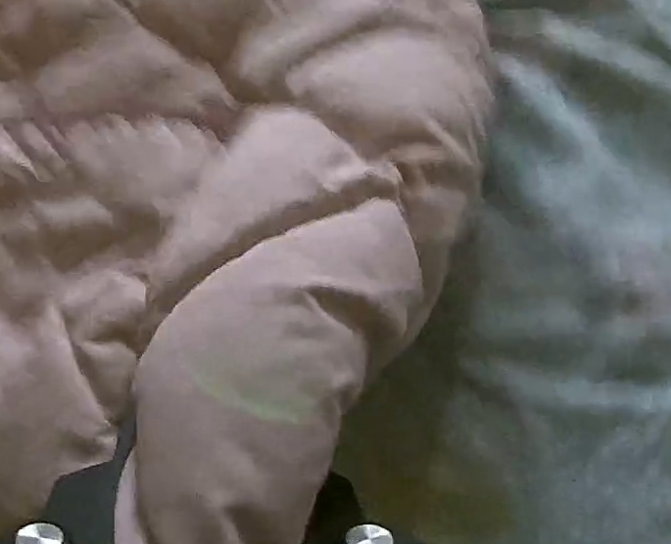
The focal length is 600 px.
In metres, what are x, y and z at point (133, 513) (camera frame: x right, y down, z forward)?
(-0.029, 0.037, 0.083)

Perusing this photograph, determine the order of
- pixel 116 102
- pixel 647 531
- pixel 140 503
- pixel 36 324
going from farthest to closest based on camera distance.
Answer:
pixel 116 102, pixel 36 324, pixel 647 531, pixel 140 503

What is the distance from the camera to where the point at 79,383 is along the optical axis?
14.0cm

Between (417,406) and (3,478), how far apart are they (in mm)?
111

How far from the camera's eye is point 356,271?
0.120 meters

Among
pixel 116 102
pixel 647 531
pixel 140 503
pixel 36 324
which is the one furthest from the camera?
pixel 116 102

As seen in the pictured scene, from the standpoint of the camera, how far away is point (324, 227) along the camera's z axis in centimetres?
12.8

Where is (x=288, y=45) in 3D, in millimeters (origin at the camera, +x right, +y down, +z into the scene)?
(-15, -82, 208)

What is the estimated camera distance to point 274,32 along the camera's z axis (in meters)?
0.218

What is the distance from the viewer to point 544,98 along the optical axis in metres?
0.222

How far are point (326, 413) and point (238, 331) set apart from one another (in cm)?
2.1

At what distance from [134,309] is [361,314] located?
0.067 m

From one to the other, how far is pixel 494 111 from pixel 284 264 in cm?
14.0

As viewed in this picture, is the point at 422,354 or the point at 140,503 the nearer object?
the point at 140,503

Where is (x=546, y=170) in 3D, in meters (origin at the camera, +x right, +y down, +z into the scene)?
(0.076, -0.035, 0.202)

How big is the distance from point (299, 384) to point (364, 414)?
6.6 cm

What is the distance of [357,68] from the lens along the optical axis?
184 mm

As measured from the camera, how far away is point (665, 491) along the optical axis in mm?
137

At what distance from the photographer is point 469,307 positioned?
177 mm

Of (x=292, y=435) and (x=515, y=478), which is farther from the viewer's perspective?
(x=515, y=478)

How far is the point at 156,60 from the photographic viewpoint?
0.225 m

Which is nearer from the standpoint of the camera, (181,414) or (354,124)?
(181,414)

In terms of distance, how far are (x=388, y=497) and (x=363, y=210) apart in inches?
2.86
